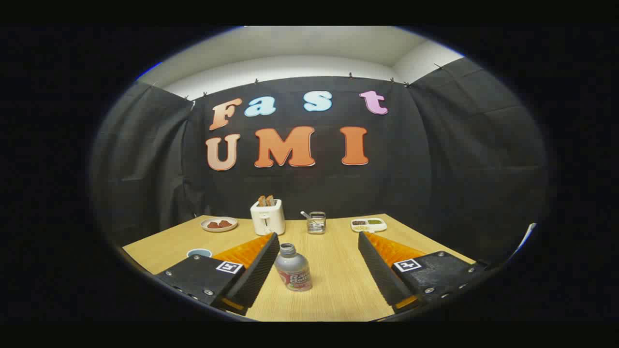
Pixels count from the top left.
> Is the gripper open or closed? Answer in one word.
Open
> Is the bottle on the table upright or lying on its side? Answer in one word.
Upright
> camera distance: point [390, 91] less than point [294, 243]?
no
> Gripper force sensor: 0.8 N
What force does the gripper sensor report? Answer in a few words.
0.8 N
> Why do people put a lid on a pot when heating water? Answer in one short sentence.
A lid keeps the heat in so the water boils sooner.
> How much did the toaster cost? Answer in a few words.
Can't tell from the photo
